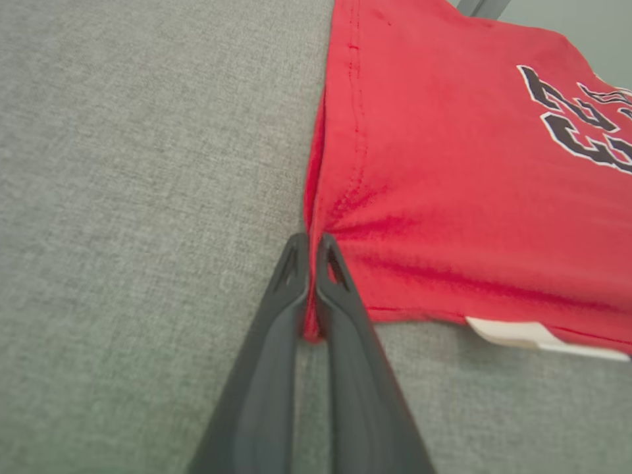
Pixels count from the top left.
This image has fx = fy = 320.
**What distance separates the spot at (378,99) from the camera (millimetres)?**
Approx. 155 millimetres.

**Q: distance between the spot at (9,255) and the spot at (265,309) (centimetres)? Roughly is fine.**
Approx. 7 centimetres.

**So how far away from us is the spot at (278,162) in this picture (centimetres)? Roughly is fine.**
Approx. 12 centimetres.

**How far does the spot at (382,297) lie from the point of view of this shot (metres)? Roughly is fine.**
Approx. 0.10 metres.

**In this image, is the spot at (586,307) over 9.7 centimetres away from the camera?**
Yes.

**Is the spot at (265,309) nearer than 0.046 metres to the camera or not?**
No.

